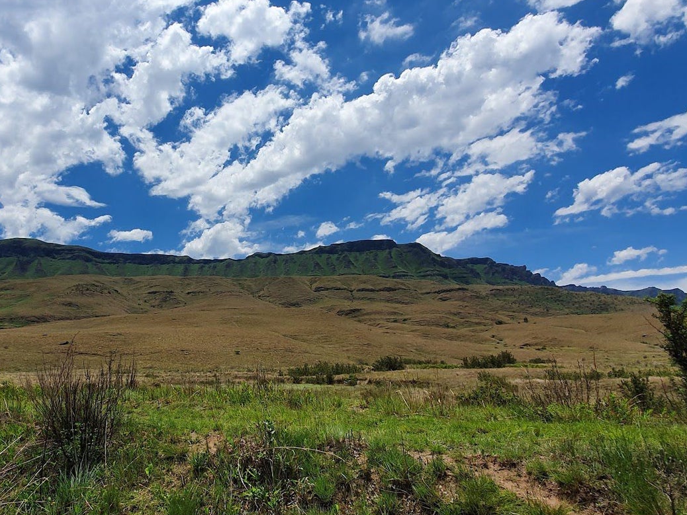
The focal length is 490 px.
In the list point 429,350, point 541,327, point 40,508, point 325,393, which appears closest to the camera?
point 40,508

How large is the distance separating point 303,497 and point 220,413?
14.8 feet

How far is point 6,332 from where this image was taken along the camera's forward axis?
54910mm

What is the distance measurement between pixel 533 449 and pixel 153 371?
28856 mm

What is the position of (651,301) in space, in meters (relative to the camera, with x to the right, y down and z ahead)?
(7.73, 1.34, 15.13)

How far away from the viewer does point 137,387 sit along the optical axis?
565 inches

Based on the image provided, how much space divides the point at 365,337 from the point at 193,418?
54590 millimetres

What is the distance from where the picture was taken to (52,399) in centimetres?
641

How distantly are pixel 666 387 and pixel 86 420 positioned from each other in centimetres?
1447

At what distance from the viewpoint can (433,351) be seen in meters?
56.6

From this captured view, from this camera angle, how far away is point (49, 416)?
20.9ft

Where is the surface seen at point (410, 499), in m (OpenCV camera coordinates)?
(0.65, 2.77, 5.67)

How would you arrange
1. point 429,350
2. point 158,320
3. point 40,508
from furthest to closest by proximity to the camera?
point 158,320, point 429,350, point 40,508

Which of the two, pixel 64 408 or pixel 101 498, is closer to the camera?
pixel 101 498

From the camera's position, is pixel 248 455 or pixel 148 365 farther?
pixel 148 365

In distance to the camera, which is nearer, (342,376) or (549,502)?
(549,502)

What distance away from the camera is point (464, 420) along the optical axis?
384 inches

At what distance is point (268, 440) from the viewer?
6.70 metres

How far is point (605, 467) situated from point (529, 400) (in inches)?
297

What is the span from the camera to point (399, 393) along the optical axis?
618 inches

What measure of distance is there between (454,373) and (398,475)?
1009 inches

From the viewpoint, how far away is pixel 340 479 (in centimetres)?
603

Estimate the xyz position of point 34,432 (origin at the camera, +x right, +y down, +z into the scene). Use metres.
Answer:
(-4.75, 2.75, 6.53)
